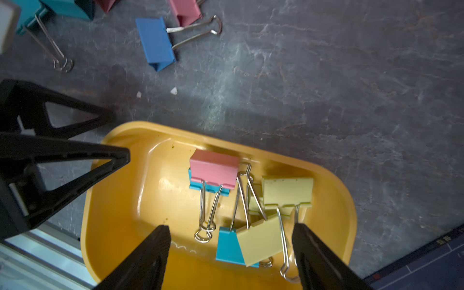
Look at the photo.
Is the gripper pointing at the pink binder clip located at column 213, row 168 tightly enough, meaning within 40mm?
yes
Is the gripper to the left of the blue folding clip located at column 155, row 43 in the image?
no
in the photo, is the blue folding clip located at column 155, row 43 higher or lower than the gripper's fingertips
The blue folding clip located at column 155, row 43 is higher in the photo.
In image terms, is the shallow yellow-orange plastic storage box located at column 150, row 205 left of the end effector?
yes
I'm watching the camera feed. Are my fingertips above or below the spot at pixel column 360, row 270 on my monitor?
In the photo, the fingertips are above the spot at pixel column 360, row 270.
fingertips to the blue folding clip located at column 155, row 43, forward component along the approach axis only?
160mm from the fingertips.
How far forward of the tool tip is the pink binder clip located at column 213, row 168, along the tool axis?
About 81mm, forward only.
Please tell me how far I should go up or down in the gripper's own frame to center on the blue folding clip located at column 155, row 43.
For the arm to point straight at the blue folding clip located at column 155, row 43, its up/down shift in the gripper's frame is 101mm up.
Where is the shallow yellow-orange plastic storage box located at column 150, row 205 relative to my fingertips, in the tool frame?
Go 108mm to the left, 81mm down and 99mm forward.
